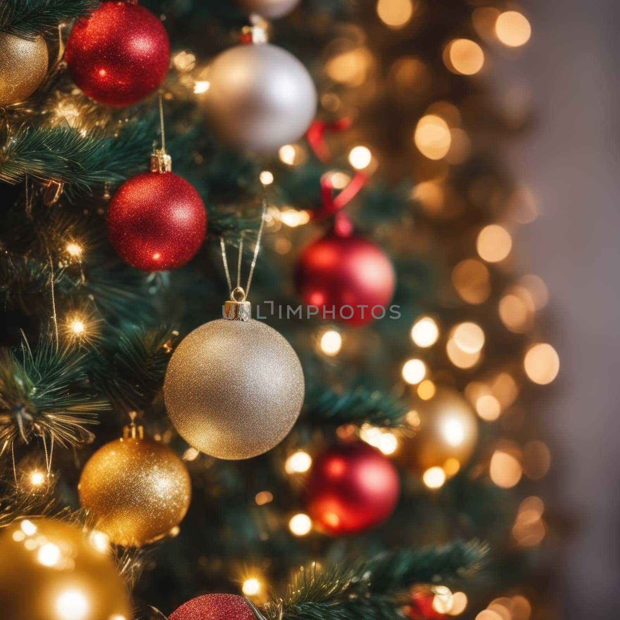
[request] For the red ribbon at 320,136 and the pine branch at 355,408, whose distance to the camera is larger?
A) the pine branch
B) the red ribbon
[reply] B) the red ribbon
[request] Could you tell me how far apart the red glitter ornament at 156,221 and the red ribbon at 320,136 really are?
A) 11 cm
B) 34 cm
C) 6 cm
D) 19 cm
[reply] D) 19 cm
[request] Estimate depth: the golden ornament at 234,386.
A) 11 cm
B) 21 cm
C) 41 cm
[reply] C) 41 cm
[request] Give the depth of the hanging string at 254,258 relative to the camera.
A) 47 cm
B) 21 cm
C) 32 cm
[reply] A) 47 cm
